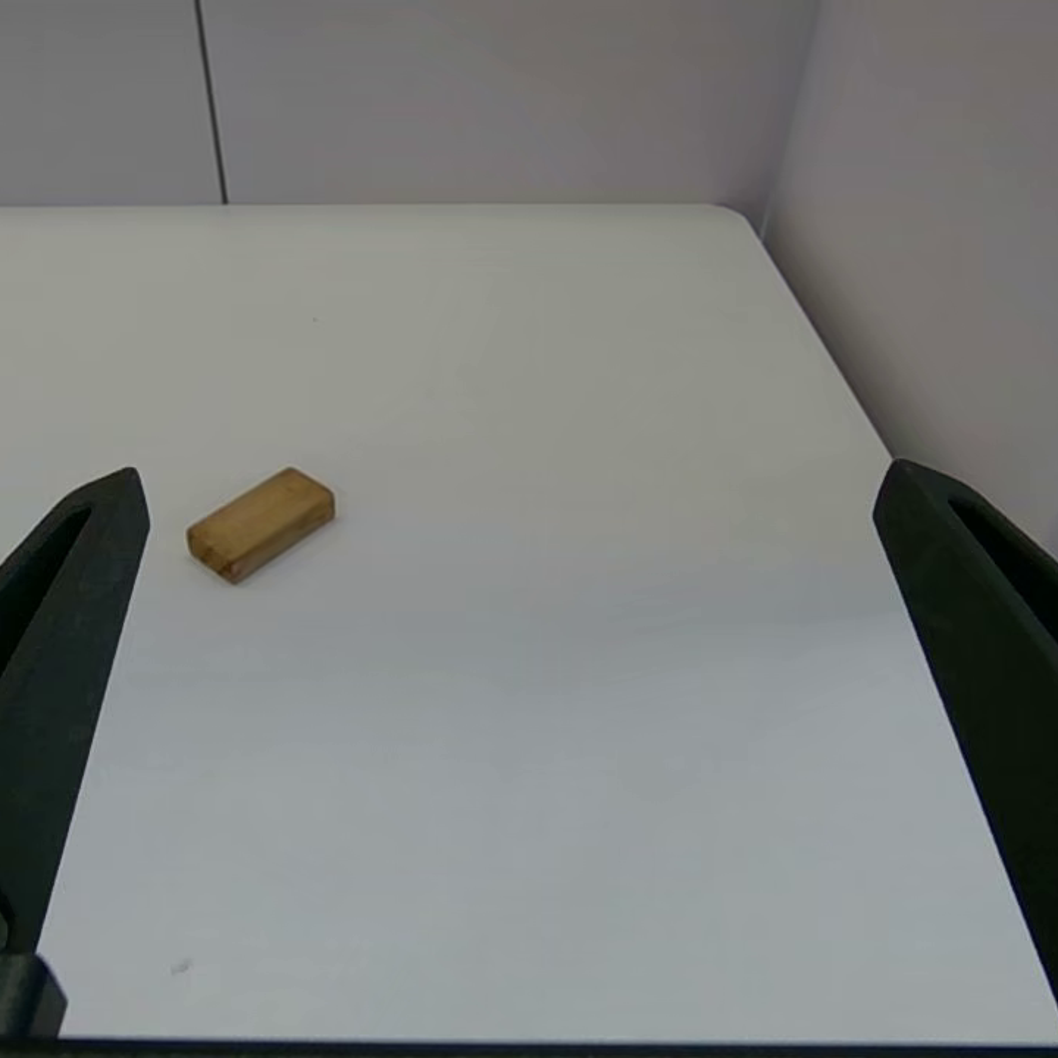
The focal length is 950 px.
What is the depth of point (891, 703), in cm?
33.7
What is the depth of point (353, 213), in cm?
67.5
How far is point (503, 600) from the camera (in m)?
0.379
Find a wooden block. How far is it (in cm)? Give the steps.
Location: (278, 512)
Endpoints: (203, 562), (318, 483)
Size in pixels = sqrt((318 - 203)^2 + (562 - 483)^2) = 140 px
Physical size: about 6.1 cm
Depth = focal length * physical size / size in pixels = 950 * 6.1 / 140 = 41.4 cm
